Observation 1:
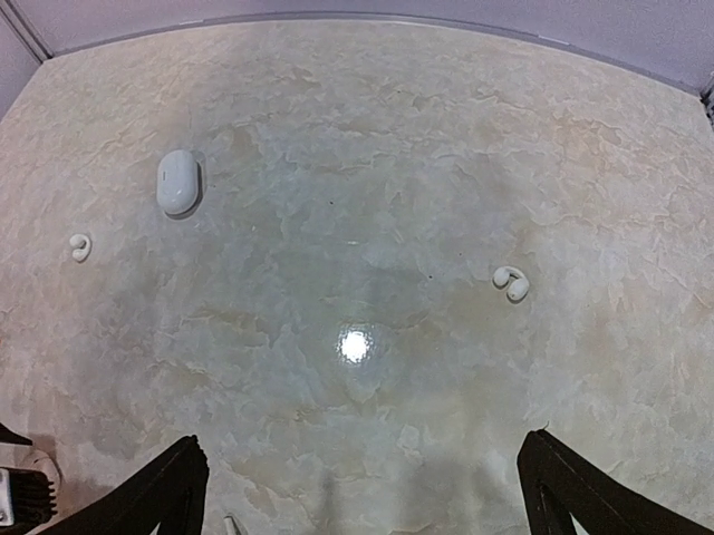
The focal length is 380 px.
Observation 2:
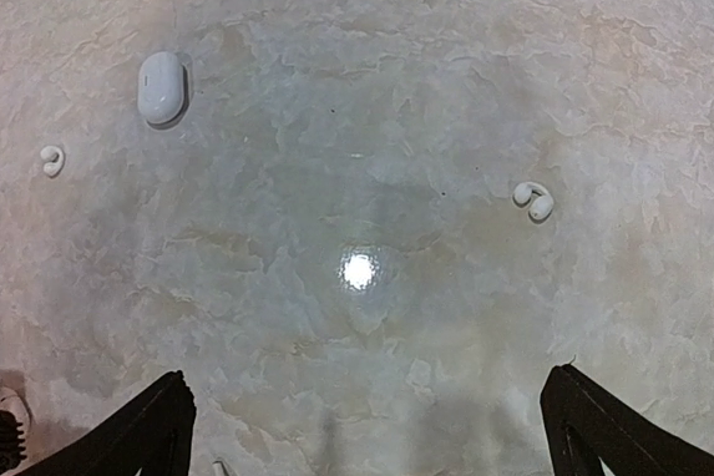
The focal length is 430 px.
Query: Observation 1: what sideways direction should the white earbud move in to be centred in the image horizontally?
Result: left
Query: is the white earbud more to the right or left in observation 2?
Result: right
